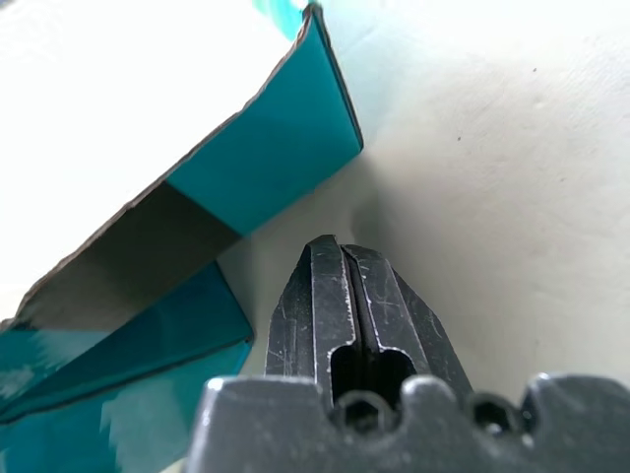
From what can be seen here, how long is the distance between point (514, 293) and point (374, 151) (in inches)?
2.14

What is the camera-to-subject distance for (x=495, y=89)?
106mm

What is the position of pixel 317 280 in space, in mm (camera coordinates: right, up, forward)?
(1, -8, 70)

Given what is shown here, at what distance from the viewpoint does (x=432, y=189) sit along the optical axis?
0.351 ft

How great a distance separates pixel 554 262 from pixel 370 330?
0.057 meters

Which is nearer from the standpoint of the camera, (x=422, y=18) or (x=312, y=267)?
(x=312, y=267)

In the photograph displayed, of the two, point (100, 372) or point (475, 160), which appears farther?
point (475, 160)

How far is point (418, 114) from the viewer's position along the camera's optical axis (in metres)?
0.113

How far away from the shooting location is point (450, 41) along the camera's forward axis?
11.3 centimetres

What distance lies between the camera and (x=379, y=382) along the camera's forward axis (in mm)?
62

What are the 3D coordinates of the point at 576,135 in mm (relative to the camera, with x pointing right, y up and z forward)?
(66, 25, 96)

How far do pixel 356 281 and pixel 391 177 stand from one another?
0.161ft

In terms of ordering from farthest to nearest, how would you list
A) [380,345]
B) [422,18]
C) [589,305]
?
1. [422,18]
2. [589,305]
3. [380,345]

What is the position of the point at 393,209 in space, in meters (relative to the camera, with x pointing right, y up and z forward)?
(0.023, 0.008, 0.110)

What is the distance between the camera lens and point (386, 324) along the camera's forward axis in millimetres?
64

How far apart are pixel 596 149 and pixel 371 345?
77 millimetres

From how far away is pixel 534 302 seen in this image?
0.303 feet

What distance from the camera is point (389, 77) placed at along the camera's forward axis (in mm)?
119

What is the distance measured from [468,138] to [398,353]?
0.232 ft

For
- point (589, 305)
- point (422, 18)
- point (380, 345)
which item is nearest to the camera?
point (380, 345)

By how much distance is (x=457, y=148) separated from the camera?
0.350ft

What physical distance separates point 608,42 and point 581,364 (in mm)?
79

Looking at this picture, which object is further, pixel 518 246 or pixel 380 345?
pixel 518 246
